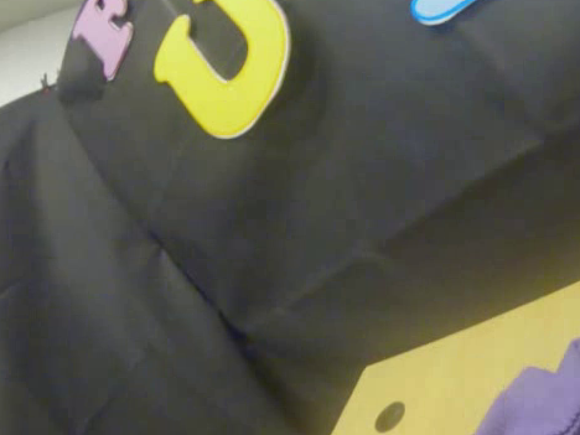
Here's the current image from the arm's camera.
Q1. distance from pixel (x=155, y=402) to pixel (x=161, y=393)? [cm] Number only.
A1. 3.1

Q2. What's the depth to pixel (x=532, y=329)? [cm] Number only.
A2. 36.0

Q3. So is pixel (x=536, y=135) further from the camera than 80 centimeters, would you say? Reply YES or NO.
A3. NO

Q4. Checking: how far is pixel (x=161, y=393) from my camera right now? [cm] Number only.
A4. 85.9

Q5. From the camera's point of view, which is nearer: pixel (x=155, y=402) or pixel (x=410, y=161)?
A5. pixel (x=410, y=161)

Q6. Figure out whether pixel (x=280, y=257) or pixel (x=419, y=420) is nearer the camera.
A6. pixel (x=419, y=420)

